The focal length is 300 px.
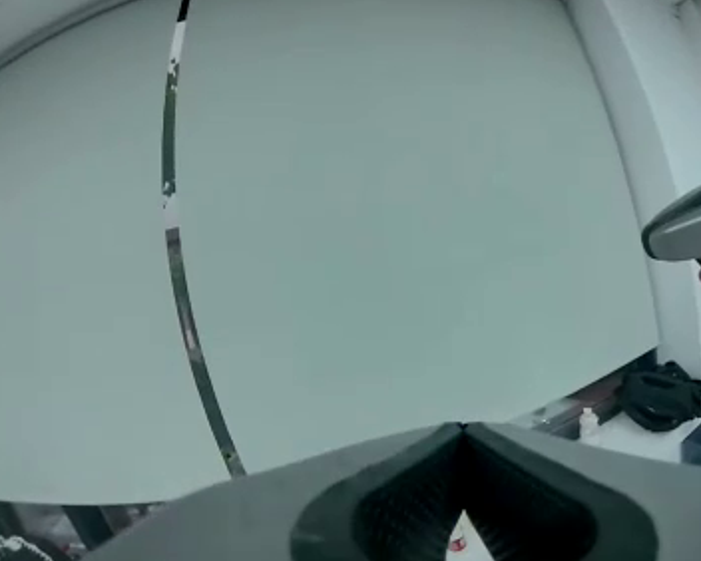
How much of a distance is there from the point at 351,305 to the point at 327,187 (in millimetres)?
363

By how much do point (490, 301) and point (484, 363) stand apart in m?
0.211

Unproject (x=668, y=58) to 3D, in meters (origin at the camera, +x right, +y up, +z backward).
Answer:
(1.545, 1.241, -0.766)

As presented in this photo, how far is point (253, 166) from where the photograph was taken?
0.930m

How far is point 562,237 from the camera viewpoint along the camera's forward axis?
924 millimetres

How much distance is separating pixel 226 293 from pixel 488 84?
1173 millimetres

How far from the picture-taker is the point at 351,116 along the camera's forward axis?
938mm

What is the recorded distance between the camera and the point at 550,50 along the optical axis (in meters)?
0.963

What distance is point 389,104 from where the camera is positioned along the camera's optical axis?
0.940 metres

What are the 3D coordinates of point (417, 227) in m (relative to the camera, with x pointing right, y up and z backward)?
(0.203, 0.167, -0.922)

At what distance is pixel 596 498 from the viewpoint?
0.041 m

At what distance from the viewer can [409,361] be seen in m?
0.905

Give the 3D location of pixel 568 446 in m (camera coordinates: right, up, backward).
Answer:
(0.064, -0.054, -0.070)

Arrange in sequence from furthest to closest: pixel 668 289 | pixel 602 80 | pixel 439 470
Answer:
pixel 602 80, pixel 668 289, pixel 439 470

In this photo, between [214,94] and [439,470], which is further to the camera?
[214,94]

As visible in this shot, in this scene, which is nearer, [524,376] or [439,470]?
[439,470]

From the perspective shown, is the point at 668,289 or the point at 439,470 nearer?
the point at 439,470

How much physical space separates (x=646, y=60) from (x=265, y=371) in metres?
2.062

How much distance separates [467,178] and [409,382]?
70.7 cm

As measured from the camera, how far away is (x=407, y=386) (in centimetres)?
90.1

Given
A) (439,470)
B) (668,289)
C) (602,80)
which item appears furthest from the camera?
(602,80)

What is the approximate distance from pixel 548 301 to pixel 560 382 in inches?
12.87

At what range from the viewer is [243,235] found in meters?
0.921
